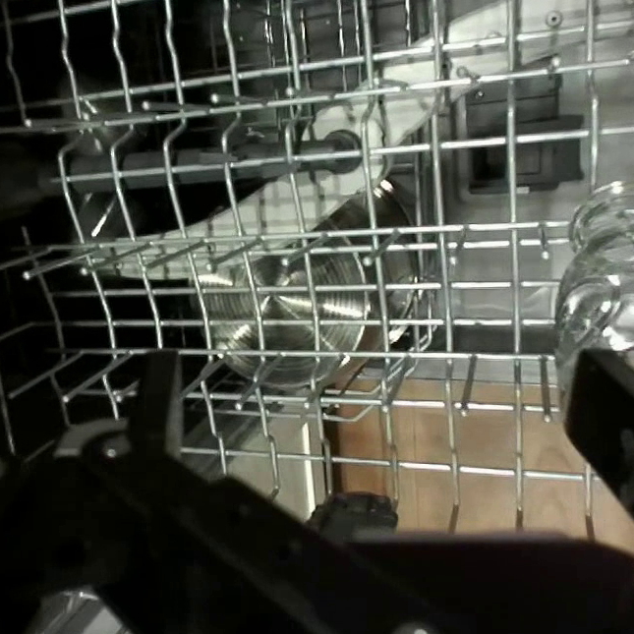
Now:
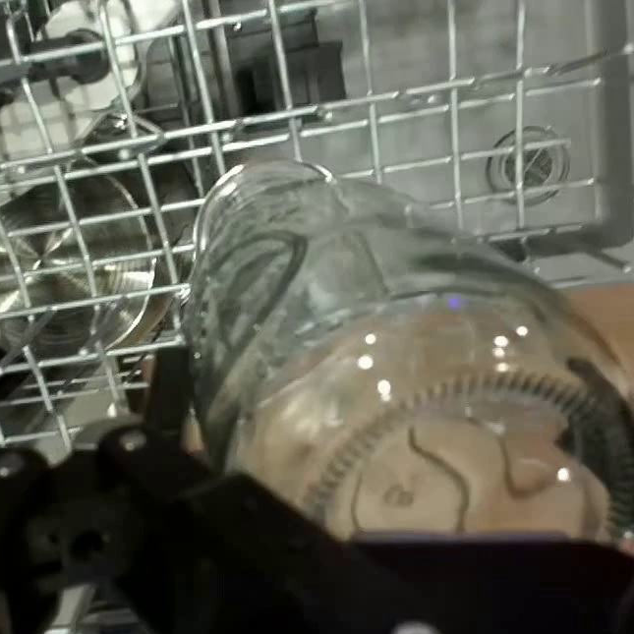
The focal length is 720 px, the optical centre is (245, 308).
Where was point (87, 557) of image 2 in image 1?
on the gripper
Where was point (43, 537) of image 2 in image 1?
on the gripper
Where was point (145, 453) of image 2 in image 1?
on the gripper
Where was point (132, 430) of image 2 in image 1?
on the gripper
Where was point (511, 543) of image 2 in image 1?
on the gripper
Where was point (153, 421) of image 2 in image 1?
on the gripper
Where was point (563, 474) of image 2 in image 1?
out of view
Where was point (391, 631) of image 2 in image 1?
on the gripper
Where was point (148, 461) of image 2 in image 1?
on the gripper
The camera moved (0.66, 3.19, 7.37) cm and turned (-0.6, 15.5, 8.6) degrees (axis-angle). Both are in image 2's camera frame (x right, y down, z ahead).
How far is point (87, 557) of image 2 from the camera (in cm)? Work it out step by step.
Match in image 1: it moves with the camera, so can't triangulate
Depth by eye ≈ 11.5 cm
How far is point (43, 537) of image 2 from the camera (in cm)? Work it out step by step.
Match in image 1: it moves with the camera, so can't triangulate
Depth by eye ≈ 11.1 cm
